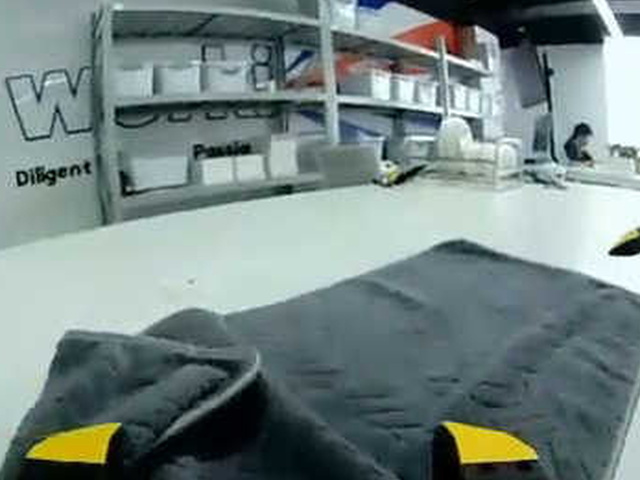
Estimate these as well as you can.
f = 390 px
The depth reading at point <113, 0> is two hundred nine centimetres.
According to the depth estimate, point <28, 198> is one hundred ninety-five centimetres from the camera.
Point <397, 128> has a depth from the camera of three hundred ninety-five centimetres.
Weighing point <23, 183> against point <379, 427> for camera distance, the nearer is point <379, 427>.
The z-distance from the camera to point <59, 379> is twenty-one centimetres.
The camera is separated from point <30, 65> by one hundred eighty-one centimetres.
